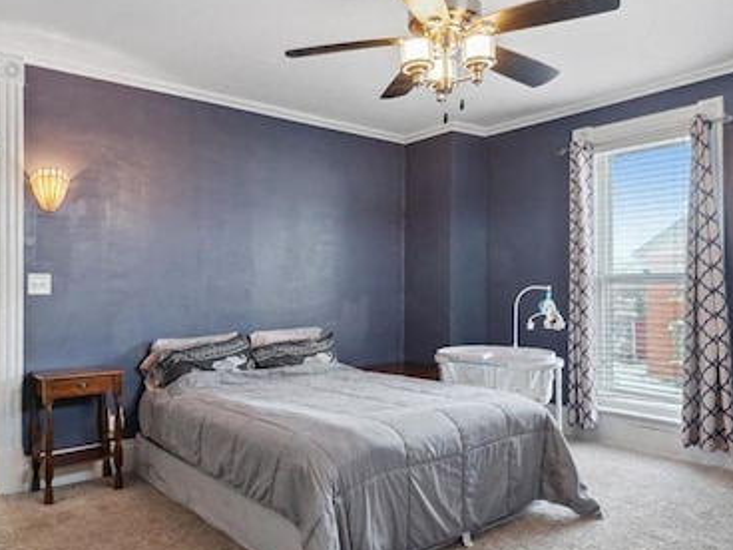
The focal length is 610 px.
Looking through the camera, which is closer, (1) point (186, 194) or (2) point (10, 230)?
(2) point (10, 230)

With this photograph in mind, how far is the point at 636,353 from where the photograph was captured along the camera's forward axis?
453 cm

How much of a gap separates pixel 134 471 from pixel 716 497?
3476 mm

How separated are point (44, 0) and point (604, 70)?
3.30 meters

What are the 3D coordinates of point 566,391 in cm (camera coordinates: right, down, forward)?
(156, 92, 481)

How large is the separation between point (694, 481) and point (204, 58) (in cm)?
390

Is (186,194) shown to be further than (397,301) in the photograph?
No

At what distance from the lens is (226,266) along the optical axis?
4435 mm

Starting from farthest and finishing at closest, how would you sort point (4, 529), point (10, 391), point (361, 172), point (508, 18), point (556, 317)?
1. point (361, 172)
2. point (556, 317)
3. point (10, 391)
4. point (4, 529)
5. point (508, 18)

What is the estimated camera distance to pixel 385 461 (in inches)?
95.6

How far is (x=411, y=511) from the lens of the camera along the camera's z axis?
98.6 inches

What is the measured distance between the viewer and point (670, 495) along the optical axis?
3.44 m

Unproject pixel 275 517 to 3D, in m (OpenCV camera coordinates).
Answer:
(-0.37, 0.99, 2.43)

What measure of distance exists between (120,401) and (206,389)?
0.61 m

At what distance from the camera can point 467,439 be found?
9.04ft

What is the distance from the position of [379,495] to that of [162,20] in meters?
2.61

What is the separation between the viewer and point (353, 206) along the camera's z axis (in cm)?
526

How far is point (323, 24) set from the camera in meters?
3.27

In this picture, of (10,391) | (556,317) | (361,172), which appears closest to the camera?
(10,391)

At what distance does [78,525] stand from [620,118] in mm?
4391

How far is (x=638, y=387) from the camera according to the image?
452 centimetres

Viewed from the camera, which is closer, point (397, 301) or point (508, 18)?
point (508, 18)

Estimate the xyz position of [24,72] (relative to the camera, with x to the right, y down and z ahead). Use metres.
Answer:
(-2.05, -1.21, 3.61)
